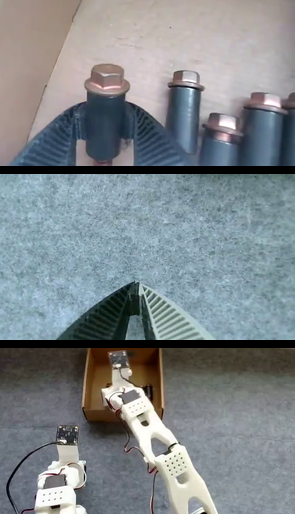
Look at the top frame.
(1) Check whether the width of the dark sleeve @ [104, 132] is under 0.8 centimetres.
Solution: nope
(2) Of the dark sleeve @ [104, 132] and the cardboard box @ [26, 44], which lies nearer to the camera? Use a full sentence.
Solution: Between the dark sleeve @ [104, 132] and the cardboard box @ [26, 44], the one more in the foreground is the dark sleeve.
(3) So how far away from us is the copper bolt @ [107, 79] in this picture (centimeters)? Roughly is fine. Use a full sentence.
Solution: From where the picture was taken, the copper bolt @ [107, 79] is about 10 centimetres away.
